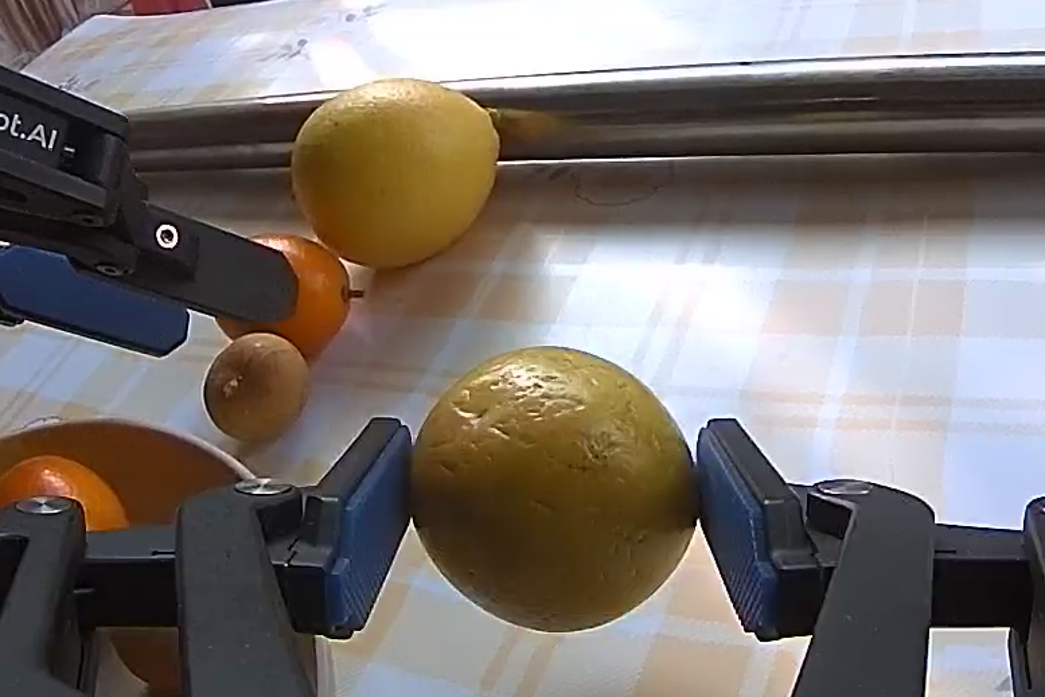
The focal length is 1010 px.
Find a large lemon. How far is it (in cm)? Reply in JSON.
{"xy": [552, 490], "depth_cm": 12.7}
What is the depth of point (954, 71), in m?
0.261
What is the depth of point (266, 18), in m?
0.565
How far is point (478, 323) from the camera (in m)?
0.277
